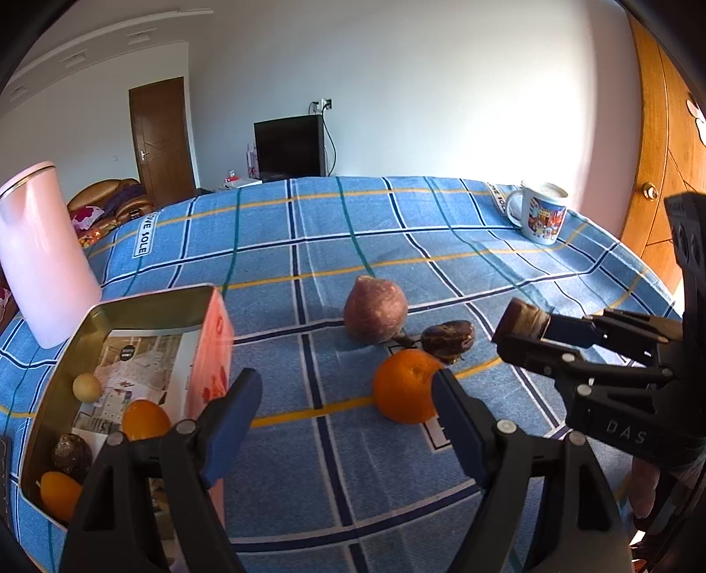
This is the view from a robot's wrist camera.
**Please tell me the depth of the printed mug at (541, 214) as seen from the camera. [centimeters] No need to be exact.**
Close to 34 centimeters.

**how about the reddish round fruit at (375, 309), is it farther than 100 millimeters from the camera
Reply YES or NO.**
YES

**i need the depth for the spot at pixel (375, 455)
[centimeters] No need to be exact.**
Roughly 13 centimeters.

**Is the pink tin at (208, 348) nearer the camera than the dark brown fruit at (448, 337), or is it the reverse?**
The nearer one is the pink tin.

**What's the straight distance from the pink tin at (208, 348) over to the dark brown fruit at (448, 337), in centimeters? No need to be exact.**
Somewhere around 16 centimeters.

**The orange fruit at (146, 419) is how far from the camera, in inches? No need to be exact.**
I'd estimate 4 inches.

